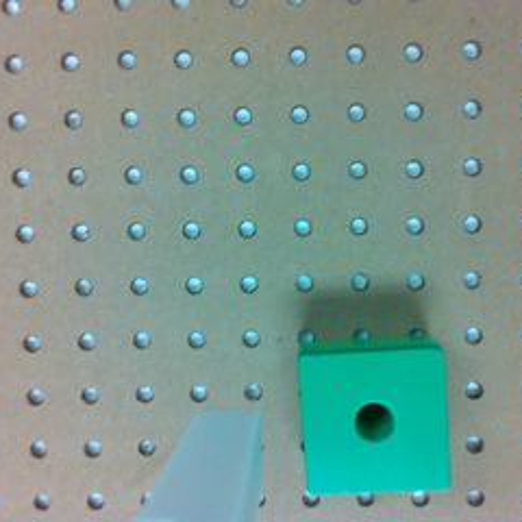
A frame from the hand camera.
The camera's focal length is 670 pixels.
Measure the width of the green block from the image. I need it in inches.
2.3 inches

